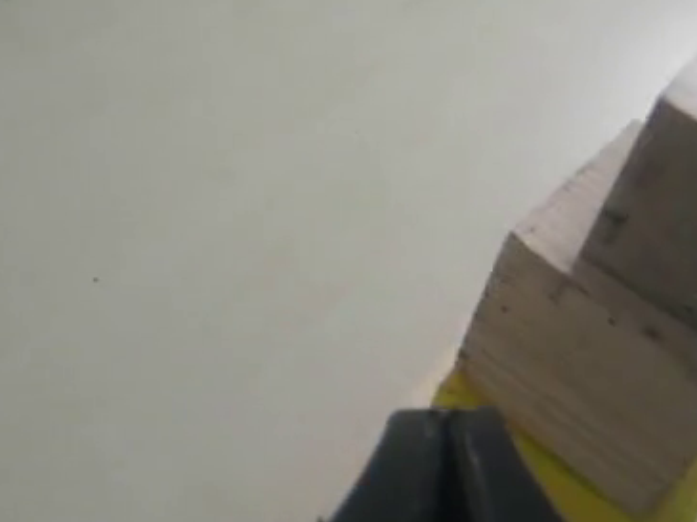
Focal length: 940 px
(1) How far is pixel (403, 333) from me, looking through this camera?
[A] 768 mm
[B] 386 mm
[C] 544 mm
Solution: [B]
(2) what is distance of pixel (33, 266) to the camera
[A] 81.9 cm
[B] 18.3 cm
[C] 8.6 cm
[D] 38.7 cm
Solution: [D]
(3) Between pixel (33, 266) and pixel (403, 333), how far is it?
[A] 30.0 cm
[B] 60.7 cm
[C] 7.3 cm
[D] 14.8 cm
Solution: [D]
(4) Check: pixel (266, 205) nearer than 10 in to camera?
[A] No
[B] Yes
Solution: [A]
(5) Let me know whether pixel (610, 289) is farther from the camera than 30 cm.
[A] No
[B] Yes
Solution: [A]
